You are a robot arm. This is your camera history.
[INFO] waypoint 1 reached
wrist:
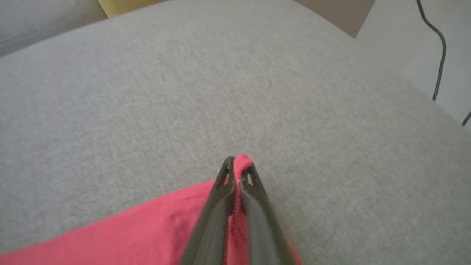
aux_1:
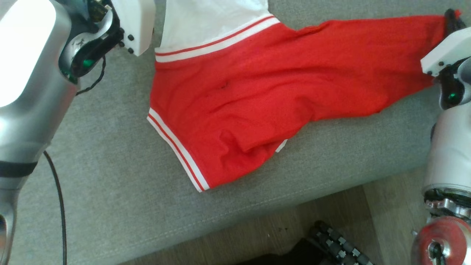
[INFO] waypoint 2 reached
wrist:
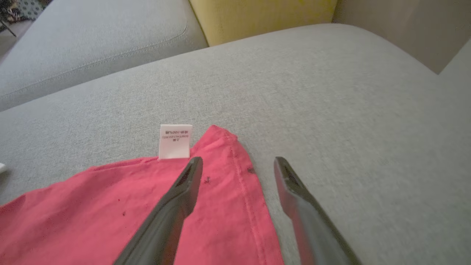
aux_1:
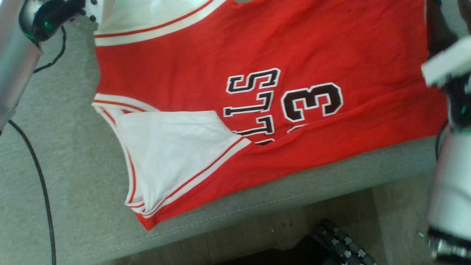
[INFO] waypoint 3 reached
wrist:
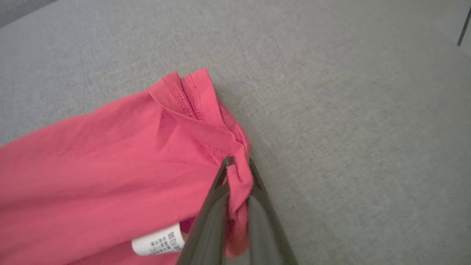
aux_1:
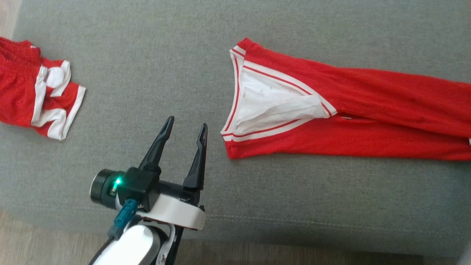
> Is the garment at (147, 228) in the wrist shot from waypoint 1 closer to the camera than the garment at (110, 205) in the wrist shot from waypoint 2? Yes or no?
yes
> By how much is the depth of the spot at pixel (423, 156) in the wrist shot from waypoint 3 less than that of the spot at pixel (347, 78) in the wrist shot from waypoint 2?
92 millimeters
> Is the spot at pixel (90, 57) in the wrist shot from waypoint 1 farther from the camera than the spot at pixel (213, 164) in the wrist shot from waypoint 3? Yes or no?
yes
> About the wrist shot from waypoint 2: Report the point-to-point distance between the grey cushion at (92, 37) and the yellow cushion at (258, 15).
388 millimeters
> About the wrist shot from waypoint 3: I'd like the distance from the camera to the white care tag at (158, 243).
95 millimeters
